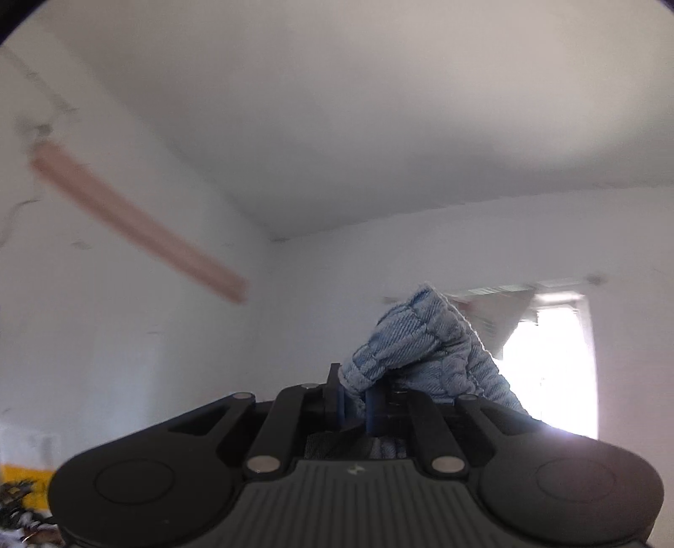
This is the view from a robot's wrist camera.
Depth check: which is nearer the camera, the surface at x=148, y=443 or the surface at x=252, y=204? The surface at x=148, y=443, I think.
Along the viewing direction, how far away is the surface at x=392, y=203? Around 6.3 feet.
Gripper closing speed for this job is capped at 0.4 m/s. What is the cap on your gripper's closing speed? 0.4 m/s
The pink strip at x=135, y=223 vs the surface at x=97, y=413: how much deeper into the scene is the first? by 1.0 feet
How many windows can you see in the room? I can see one window.
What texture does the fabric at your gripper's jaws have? Wrinkled, with a ribbed, denim-like weave
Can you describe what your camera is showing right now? My black gripper is at the bottom of the view, with a bunched piece of blue fabric at its jaws. Behind it is a room with pale walls and a plain ceiling, a long reddish bar on the left wall and a bright window on the right. A few dark and yellow things are partly visible at the lower left.
